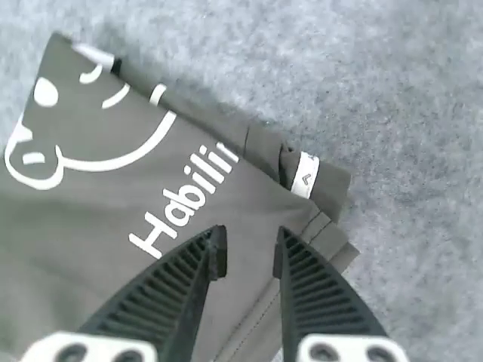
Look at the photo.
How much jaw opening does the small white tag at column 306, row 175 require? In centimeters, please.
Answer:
1.0 cm
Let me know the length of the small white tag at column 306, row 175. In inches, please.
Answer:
0.8 in
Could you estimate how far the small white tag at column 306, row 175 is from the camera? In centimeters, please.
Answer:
17.0 cm
